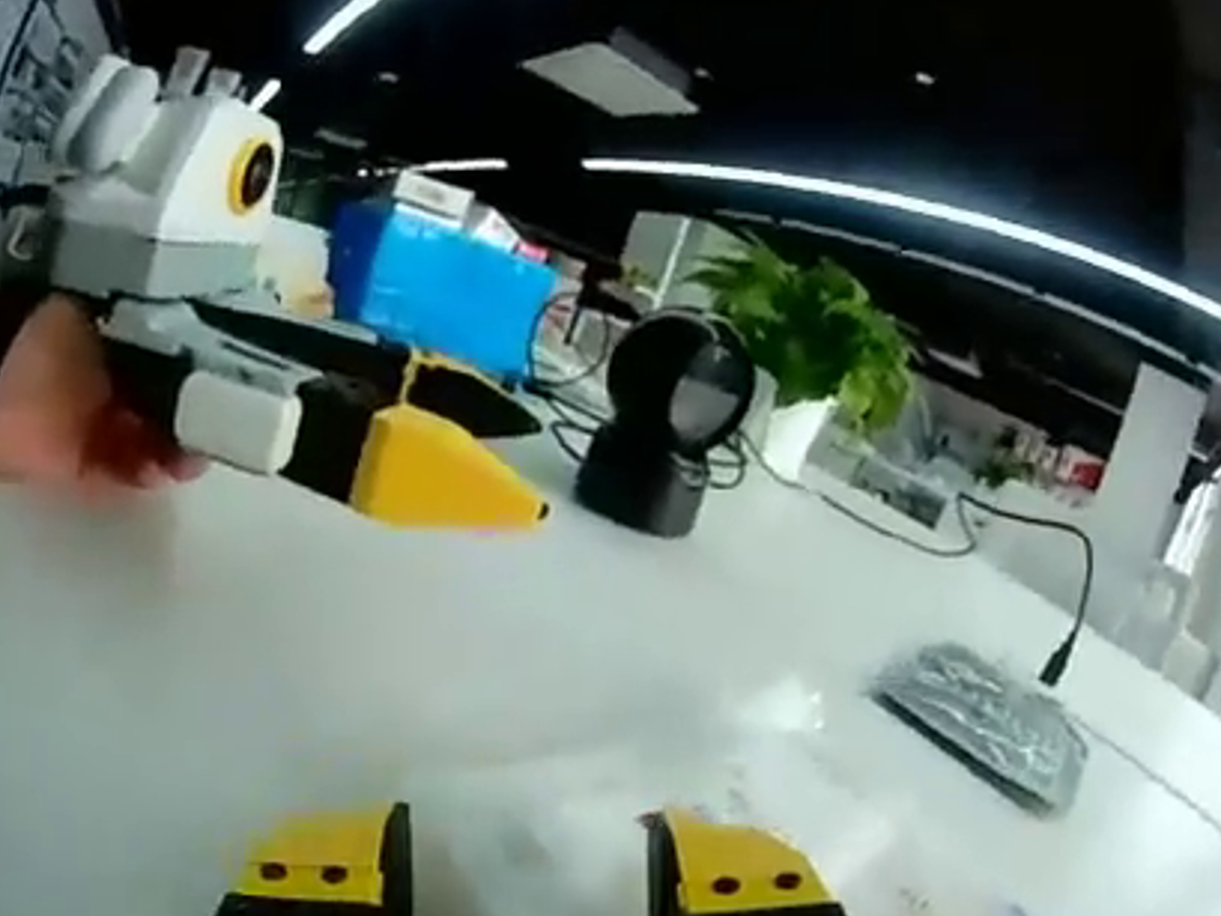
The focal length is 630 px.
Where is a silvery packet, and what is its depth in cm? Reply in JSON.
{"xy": [998, 723], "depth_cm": 26.1}
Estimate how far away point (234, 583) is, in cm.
19.0
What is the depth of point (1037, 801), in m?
0.208
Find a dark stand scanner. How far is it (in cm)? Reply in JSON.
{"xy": [655, 437], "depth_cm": 37.6}
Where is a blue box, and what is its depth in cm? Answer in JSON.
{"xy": [437, 281], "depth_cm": 60.0}
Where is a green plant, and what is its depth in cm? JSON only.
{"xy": [804, 326], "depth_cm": 76.2}
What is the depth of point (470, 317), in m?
0.640
